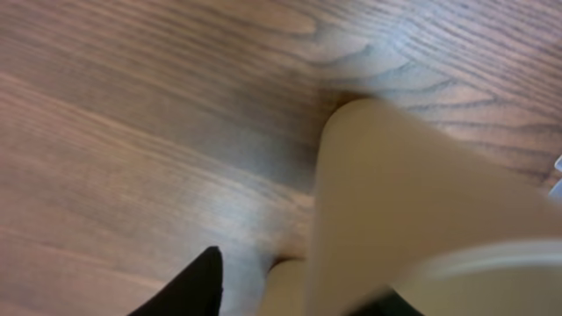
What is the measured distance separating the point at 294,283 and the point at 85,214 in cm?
20.8

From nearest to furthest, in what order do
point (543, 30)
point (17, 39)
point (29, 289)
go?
point (543, 30) < point (17, 39) < point (29, 289)

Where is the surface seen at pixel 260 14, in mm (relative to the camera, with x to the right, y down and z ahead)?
(-15, -96, 187)

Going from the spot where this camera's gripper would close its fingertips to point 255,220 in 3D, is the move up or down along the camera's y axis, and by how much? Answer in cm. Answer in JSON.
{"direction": "down", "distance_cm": 2.1}

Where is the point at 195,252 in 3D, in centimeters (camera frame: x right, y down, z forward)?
(-8.5, 9.1, 27.7)

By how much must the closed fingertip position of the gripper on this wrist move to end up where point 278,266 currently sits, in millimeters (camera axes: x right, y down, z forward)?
(-3, 68, 174)

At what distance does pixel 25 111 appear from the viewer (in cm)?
23.3

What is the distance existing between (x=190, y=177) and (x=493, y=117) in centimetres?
23.5

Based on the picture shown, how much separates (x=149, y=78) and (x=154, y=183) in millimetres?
90

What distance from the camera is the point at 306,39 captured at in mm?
191

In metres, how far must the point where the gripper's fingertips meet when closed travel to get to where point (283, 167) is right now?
0.138

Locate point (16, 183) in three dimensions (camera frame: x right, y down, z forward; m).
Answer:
(-0.250, 0.022, 0.265)

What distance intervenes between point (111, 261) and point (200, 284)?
283mm

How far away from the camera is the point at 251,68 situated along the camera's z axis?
20.2 cm

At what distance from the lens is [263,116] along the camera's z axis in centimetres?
21.5

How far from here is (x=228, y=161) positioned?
23.3 centimetres

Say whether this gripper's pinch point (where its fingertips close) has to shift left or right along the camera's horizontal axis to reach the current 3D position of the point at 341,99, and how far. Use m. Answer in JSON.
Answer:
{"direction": "right", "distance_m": 0.043}

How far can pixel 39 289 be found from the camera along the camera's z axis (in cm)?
32.4

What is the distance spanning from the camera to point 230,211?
0.253m

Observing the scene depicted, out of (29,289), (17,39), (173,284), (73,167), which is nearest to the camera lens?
(173,284)

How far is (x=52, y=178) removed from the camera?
25.8 cm

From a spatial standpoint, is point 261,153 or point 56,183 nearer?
point 261,153

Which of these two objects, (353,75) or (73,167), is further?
(73,167)

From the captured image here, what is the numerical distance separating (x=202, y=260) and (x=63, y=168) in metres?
0.246

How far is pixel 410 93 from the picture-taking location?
19.8 cm

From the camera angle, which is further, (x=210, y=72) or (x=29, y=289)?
(x=29, y=289)

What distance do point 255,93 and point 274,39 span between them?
4.0cm
